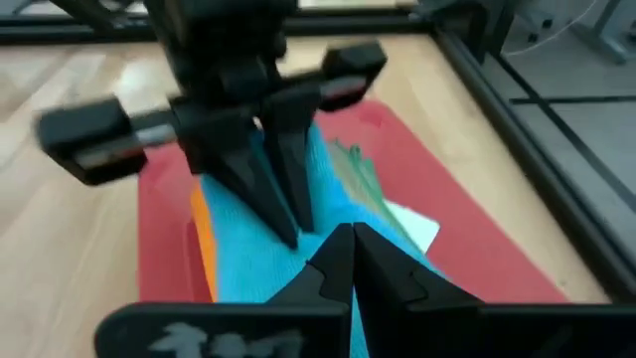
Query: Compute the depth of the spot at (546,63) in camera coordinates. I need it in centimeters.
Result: approximately 214.7 centimeters
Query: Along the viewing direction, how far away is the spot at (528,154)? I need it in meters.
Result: approximately 0.292 meters
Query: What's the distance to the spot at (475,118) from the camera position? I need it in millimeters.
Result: approximately 354 millimeters
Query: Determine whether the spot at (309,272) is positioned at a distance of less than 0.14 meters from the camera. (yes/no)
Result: yes
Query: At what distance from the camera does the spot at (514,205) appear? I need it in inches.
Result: approximately 10.7 inches
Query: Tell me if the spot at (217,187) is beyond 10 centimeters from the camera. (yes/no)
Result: yes
